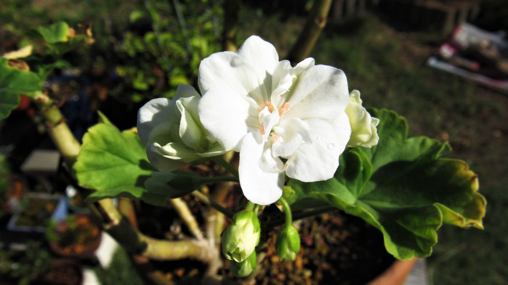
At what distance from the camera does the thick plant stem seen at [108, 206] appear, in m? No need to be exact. About 0.21 m
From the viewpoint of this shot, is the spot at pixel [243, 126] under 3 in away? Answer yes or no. No
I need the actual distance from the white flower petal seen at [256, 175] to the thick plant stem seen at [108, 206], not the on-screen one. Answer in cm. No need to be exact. About 9 cm
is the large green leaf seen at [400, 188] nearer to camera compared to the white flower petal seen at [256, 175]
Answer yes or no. No
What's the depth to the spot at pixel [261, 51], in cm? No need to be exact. About 15 cm
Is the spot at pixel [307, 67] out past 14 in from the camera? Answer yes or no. No
